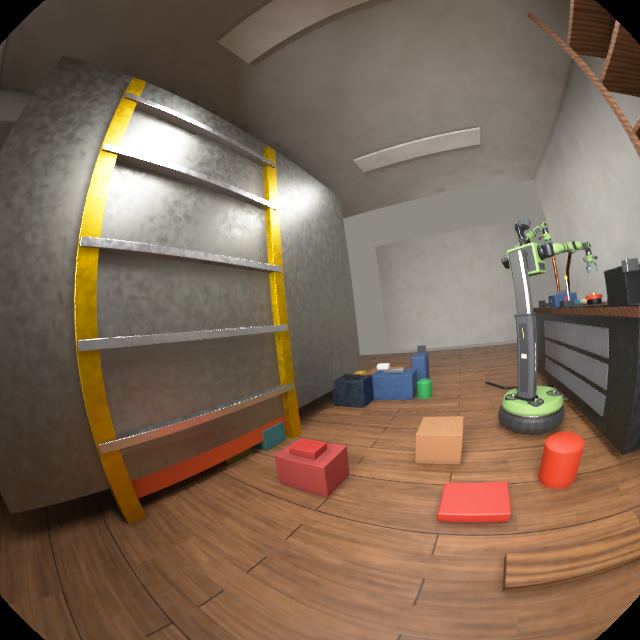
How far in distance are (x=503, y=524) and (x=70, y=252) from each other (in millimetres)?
2382

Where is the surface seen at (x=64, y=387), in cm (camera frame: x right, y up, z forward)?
(-119.7, -31.6, 72.9)

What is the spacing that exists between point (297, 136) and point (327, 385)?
2922 mm

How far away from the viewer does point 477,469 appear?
1.13 metres

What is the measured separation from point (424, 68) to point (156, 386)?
329.4 cm

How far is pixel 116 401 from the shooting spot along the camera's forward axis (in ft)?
3.16

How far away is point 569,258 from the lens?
1486 millimetres

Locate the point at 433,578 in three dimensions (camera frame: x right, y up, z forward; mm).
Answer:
(408, -929, 504)

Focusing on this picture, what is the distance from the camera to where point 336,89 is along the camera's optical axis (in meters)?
1.75

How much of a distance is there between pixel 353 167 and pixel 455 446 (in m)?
3.61

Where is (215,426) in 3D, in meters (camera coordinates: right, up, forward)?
(-0.689, -0.702, 1.480)

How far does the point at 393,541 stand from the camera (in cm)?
76.3

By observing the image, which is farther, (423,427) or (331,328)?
(331,328)

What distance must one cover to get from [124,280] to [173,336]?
42.3 centimetres

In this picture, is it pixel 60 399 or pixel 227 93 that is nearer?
pixel 60 399

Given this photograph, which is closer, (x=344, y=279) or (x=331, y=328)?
(x=331, y=328)

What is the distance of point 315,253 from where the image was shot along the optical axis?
2.81m

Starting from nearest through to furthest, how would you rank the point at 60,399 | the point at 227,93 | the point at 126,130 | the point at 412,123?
the point at 60,399 → the point at 126,130 → the point at 227,93 → the point at 412,123

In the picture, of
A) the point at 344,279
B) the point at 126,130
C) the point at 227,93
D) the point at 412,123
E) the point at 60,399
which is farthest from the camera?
the point at 344,279

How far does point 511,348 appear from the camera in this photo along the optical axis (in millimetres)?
4456

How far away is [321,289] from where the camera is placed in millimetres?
2838

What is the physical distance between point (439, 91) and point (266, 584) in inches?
149.42

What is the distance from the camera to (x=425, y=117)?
2.10 m
